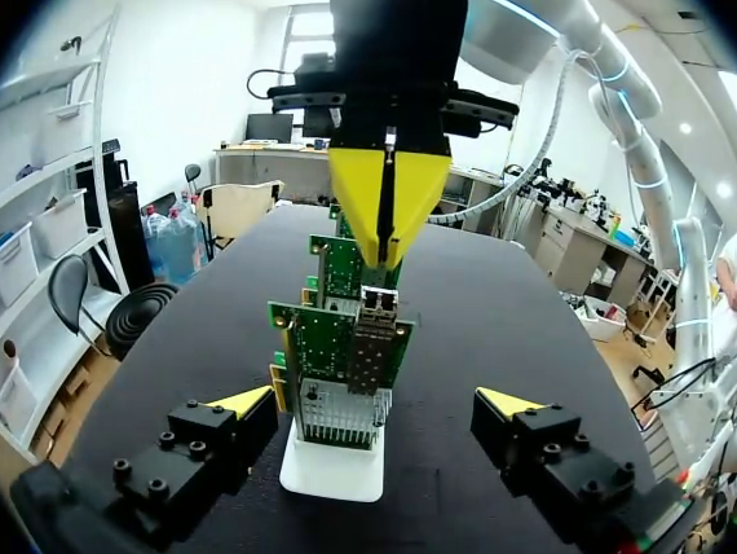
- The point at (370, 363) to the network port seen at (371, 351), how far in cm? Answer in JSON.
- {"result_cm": 0.7}
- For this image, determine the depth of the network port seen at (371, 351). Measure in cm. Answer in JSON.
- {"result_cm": 11.2}
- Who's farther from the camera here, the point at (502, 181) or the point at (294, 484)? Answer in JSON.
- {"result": "point at (502, 181)"}
